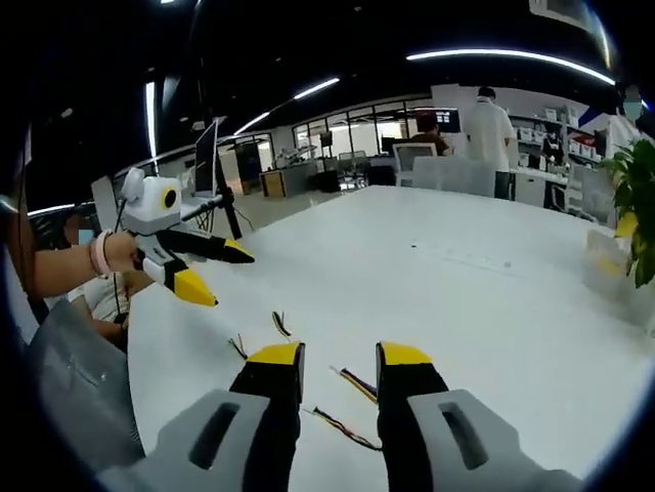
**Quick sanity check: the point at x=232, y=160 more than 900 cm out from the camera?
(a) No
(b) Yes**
a

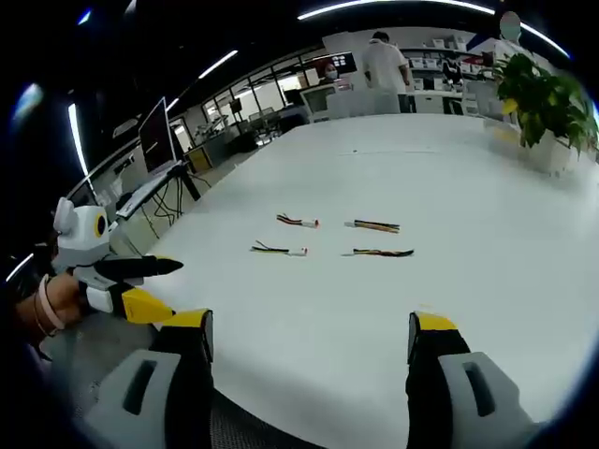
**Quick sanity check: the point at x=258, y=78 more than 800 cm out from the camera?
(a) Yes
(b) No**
b

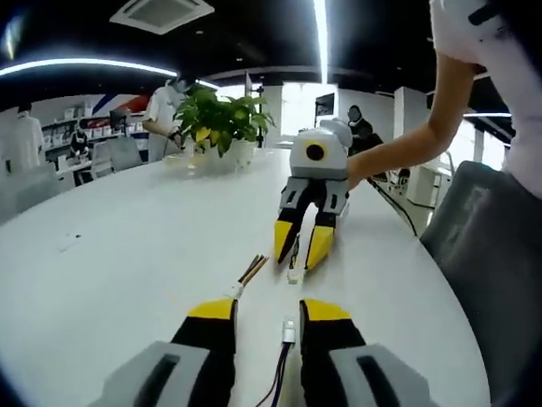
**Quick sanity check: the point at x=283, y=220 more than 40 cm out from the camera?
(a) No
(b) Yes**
a

